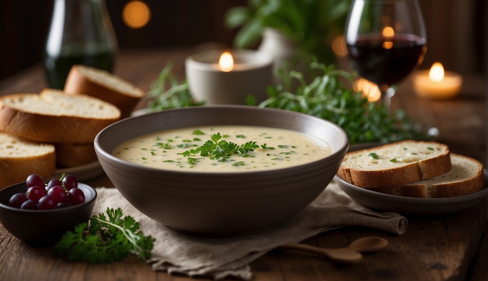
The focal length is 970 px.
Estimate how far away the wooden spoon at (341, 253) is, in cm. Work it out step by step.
Edge pixels: (281, 247), (385, 239)
Real span across the view ~ 8.0 cm
Span in the image = sqrt((385 - 281)**2 + (247 - 239)**2) = 104 px
Depth = focal length * real span / span in the image = 970 * 8.0 / 104 = 74.6 cm
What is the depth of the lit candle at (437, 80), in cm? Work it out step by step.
Edge pixels: (413, 80), (462, 80)
Real span across the view ~ 6.0 cm
Span in the image = 462 - 413 = 49 px
Depth = focal length * real span / span in the image = 970 * 6.0 / 49 = 118.8 cm
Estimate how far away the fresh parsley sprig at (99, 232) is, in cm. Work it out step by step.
Edge pixels: (55, 246), (155, 239)
Real span across the view ~ 7.6 cm
Span in the image = sqrt((155 - 55)**2 + (246 - 239)**2) = 100 px
Depth = focal length * real span / span in the image = 970 * 7.6 / 100 = 73.7 cm
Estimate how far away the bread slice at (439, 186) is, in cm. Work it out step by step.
Edge pixels: (373, 189), (484, 182)
Real span across the view ~ 9.2 cm
Span in the image = sqrt((484 - 373)**2 + (189 - 182)**2) = 111 px
Depth = focal length * real span / span in the image = 970 * 9.2 / 111 = 80.4 cm
